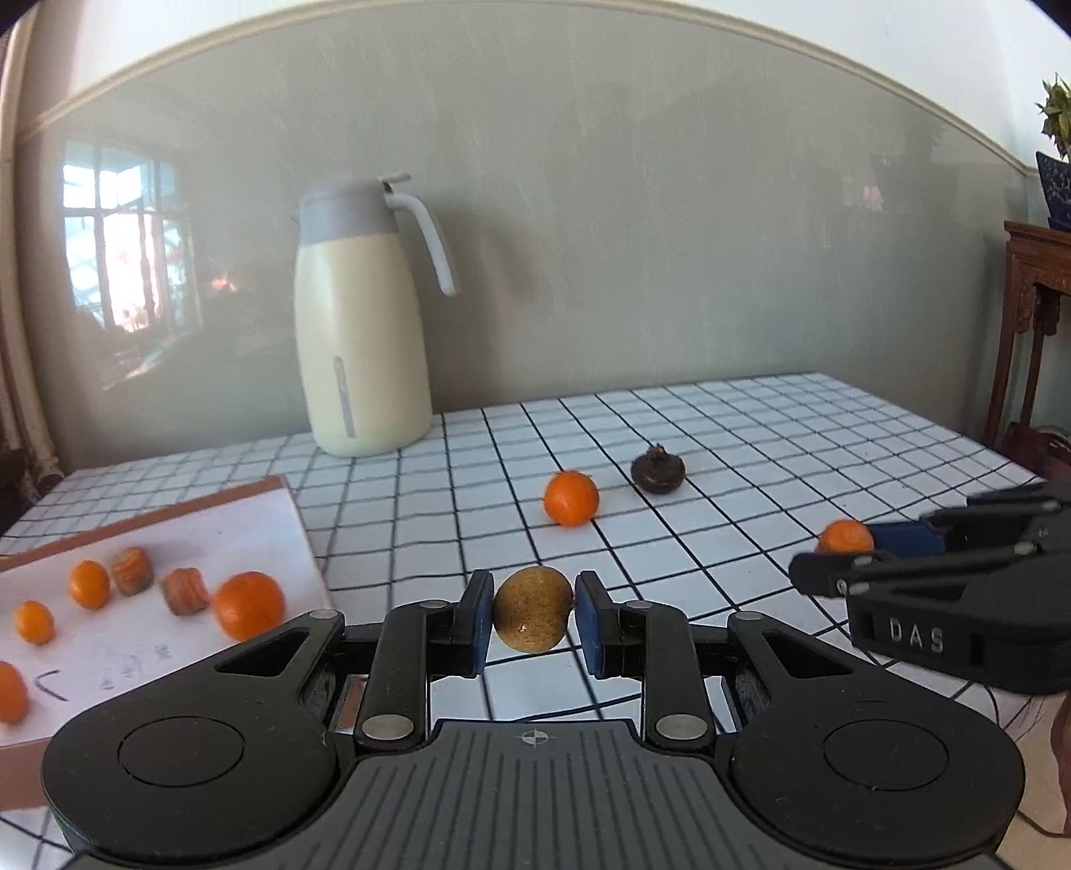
* **the shallow brown-edged box vs the brownish-yellow round fruit at <533, 616> farther:** the shallow brown-edged box
* **farther of the dark brown fruit at <658, 471> and the cream jug:** the cream jug
* **less depth (the loose orange fruit at <571, 498> vs the checked tablecloth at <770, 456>):** the loose orange fruit
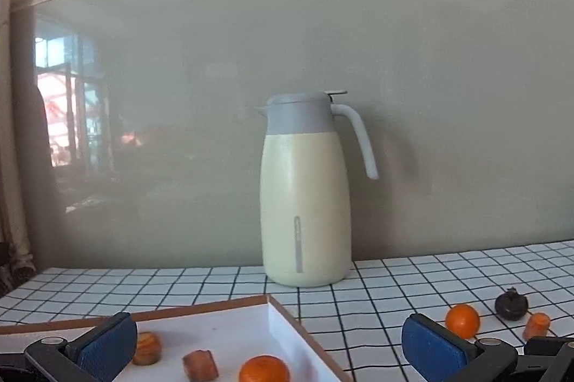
* **the grey lid vs the dark fruit farther:** the grey lid
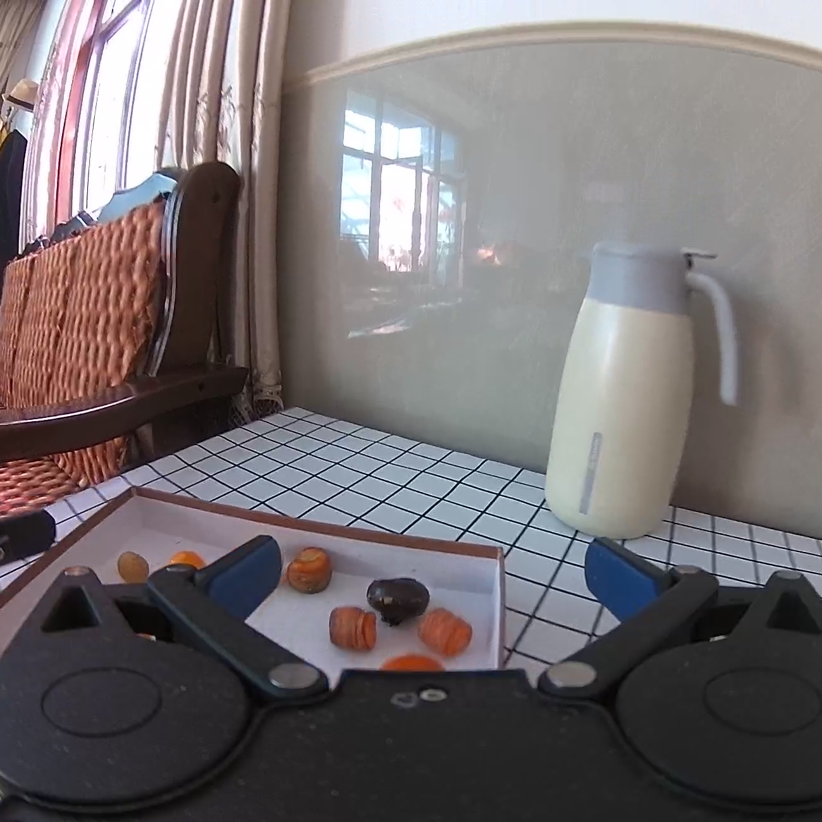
* **the dark round fruit vs the grey lid farther:** the grey lid
